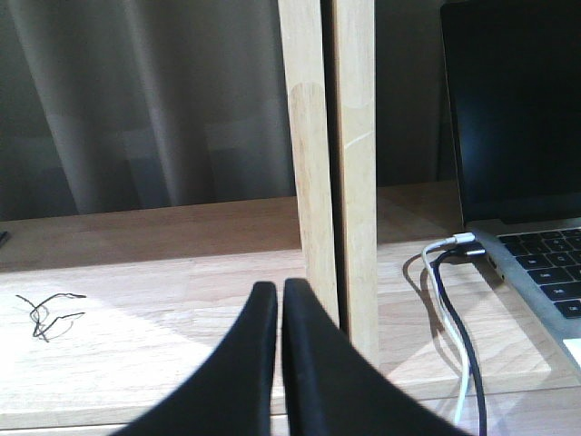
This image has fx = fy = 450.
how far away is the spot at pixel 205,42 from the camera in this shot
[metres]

Around 0.578 metres.

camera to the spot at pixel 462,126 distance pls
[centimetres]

Around 44.6 centimetres.

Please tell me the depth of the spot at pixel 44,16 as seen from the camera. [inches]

Around 21.4 inches.

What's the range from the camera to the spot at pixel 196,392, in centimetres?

Around 6.6 centimetres.

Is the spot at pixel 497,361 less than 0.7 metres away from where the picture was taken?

Yep.

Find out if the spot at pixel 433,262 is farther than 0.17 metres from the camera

Yep.

